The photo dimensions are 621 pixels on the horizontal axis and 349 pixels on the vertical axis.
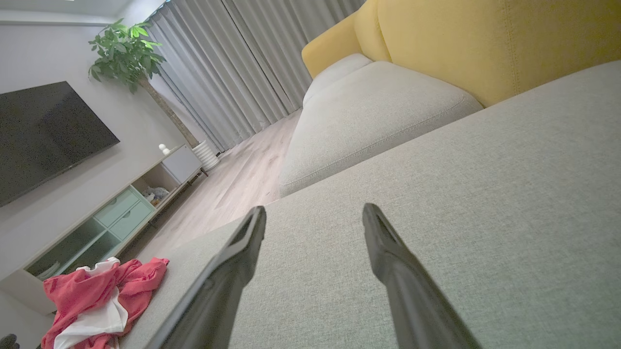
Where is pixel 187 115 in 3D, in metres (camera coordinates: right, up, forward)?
(-1.975, 1.266, 3.802)

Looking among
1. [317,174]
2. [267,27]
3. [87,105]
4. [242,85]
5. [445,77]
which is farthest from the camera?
[242,85]

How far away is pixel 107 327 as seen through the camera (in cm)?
37.4

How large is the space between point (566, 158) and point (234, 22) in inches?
156.16

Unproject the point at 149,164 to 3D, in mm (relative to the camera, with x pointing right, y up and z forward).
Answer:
(-1938, 368, 2848)

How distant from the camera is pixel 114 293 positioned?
1.400 feet

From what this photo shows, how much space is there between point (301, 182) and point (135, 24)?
386.8cm

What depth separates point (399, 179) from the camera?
332 mm

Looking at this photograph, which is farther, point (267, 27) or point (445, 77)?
point (267, 27)

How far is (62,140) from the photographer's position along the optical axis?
6.680ft

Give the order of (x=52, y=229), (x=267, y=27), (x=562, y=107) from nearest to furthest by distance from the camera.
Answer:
1. (x=562, y=107)
2. (x=52, y=229)
3. (x=267, y=27)

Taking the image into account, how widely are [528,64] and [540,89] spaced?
0.457 feet

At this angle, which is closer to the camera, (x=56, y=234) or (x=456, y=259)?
(x=456, y=259)

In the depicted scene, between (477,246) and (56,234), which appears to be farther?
(56,234)

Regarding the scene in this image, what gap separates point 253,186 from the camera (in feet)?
6.268

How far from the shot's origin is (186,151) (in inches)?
118.09

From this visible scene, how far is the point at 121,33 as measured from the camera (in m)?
2.702

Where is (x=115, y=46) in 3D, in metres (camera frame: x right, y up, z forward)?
(-2.207, 1.671, 2.592)

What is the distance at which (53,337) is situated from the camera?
370 millimetres

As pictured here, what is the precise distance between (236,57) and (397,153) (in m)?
3.773

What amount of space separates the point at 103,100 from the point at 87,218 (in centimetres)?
159.3

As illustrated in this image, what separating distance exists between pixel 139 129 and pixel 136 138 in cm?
17.7

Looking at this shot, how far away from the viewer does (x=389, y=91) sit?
75.9cm
